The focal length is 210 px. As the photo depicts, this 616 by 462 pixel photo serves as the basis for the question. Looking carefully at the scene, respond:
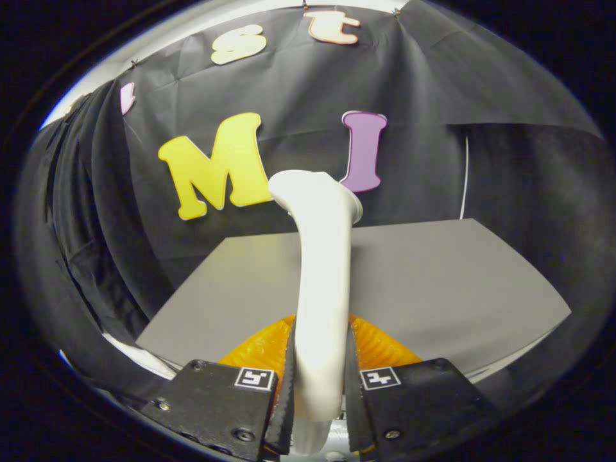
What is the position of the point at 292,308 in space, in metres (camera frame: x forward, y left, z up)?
(0.198, 0.017, -0.091)

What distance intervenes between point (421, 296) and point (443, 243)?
134 mm

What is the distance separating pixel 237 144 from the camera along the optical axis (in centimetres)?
52.1

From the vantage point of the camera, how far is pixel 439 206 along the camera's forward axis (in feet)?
1.926

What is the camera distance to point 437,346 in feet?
0.373

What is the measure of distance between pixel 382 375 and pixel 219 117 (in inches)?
26.89

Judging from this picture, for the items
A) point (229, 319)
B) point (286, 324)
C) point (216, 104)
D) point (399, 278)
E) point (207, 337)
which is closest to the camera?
point (286, 324)

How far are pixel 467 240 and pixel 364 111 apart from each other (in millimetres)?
481

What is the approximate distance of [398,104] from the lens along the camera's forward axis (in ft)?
1.490

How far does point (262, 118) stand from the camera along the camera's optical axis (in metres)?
0.493

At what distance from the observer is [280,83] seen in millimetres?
441

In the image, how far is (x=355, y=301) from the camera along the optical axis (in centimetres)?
19.4

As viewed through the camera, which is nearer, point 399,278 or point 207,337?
point 207,337

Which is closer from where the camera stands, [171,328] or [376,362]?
[376,362]

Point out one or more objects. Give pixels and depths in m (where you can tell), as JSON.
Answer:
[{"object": "white garment steamer", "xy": [323, 282]}, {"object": "grey tabletop", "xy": [452, 289], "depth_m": 0.170}]

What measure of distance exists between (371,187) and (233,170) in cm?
41.9

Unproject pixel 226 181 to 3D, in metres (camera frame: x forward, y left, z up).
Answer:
(0.569, 0.246, 0.168)

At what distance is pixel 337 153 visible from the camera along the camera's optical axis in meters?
0.548
